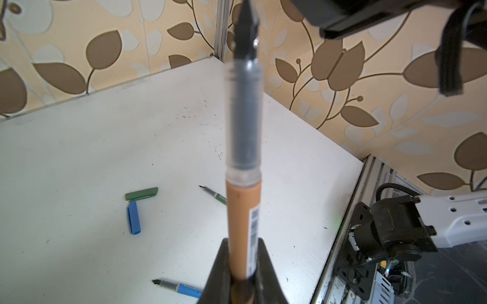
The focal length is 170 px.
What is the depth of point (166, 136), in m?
0.45
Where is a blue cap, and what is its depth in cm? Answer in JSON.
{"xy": [132, 213], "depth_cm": 31.8}
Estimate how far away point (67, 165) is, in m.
0.35
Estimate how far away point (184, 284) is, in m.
0.28
